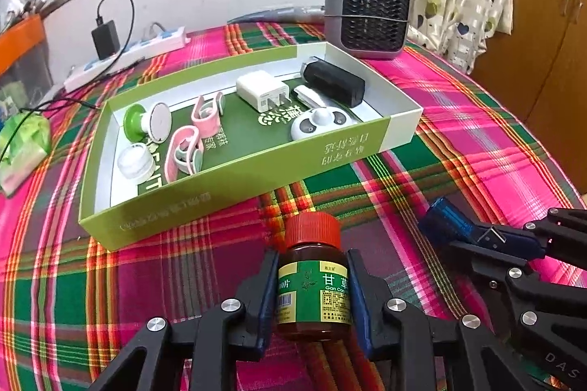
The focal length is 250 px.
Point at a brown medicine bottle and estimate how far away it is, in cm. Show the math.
Position in the image: (312, 269)
Endpoints: (278, 276), (348, 276)
Span in pixels = 348 − 278 = 70 px
Real span ≈ 2.8 cm
Distance = focal length × real span ÷ span in pixels = 250 × 2.8 ÷ 70 = 10.0 cm
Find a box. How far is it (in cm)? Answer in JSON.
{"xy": [119, 212], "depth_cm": 10.3}
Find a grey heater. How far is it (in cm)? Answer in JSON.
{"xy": [366, 1], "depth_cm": 23.2}
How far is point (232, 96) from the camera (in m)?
0.22
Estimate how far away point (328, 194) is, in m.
0.16
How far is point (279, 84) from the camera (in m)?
0.20
